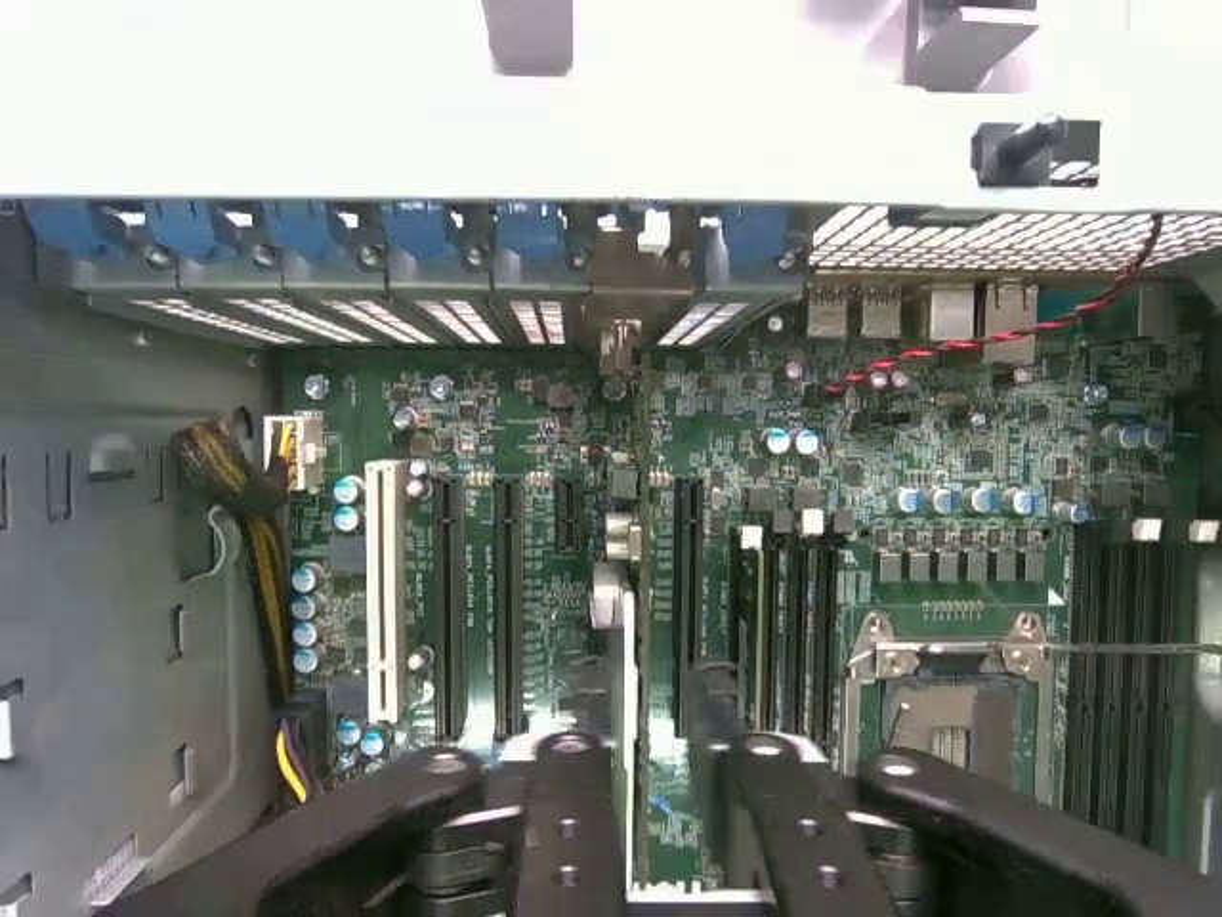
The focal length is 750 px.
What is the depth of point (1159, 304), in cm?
24.0
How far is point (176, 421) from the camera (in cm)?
19.8
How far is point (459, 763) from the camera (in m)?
0.100
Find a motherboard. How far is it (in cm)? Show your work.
Position in the image: (825, 514)
Opposite edges: (293, 623), (1169, 556)
Size in the image = sqrt((1169 - 293)^2 + (623 - 556)^2) = 879 px
Actual size ≈ 31.0 cm
Distance = focal length * actual size / size in the image = 750 * 31.0 / 879 = 26.5 cm
